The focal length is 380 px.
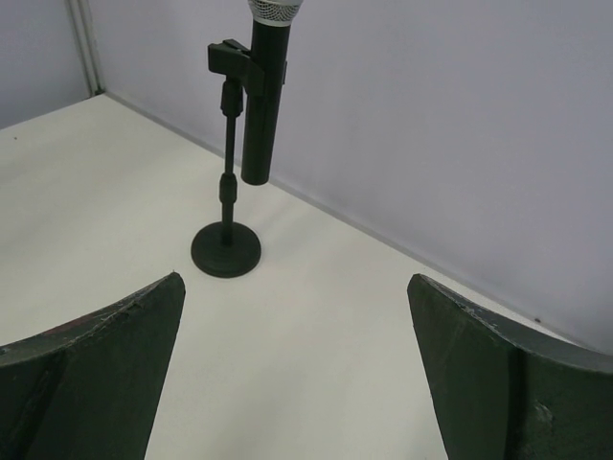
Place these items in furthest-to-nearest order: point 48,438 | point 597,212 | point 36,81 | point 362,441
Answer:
point 36,81
point 597,212
point 362,441
point 48,438

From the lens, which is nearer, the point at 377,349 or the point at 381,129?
the point at 377,349

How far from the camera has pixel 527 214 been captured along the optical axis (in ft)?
1.820

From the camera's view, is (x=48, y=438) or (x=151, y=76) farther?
(x=151, y=76)

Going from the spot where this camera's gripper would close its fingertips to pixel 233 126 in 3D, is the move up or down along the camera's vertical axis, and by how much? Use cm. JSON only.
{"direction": "up", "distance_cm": 14.6}

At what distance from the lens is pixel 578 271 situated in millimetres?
561

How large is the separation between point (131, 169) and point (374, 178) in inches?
17.74

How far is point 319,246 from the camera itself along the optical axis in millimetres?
642

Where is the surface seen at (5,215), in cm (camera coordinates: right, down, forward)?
(-46.7, -2.8, 57.5)

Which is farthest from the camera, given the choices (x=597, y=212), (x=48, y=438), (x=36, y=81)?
(x=36, y=81)

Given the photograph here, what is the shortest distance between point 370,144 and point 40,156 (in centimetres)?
59.6

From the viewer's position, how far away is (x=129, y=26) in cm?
75.6

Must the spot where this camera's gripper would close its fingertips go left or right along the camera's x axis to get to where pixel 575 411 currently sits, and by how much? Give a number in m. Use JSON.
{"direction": "right", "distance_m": 0.047}

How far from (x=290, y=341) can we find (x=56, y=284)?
1.085ft

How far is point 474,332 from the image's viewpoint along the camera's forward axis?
0.094 meters

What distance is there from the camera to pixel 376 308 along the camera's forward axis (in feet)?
1.880

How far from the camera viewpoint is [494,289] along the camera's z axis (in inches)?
25.52

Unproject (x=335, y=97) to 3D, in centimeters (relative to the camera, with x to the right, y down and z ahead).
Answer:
(4.8, -22.2, 61.3)

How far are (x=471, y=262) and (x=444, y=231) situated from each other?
73mm

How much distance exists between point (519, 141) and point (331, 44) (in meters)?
0.306

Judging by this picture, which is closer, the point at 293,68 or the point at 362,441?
the point at 362,441

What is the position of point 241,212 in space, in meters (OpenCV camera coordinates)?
(-0.115, -0.037, 0.668)

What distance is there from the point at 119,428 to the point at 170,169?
67.9 centimetres

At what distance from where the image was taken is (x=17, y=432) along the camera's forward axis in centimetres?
6.3

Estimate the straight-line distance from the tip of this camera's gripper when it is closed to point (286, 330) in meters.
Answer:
0.389

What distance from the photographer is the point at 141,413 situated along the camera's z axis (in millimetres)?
109

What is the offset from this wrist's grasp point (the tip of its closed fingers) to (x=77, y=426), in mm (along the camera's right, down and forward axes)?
(-45, 21, -71)
